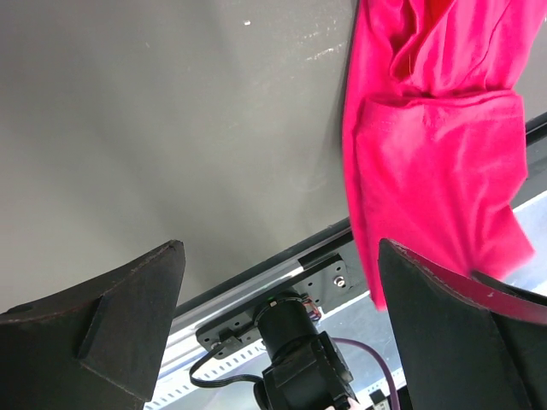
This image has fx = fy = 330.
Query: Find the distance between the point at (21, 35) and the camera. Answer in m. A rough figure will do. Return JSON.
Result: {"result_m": 0.19}
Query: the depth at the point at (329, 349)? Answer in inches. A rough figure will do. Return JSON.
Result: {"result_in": 13}
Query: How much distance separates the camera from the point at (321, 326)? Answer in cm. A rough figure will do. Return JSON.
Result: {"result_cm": 49}
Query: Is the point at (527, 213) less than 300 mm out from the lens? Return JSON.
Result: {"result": false}
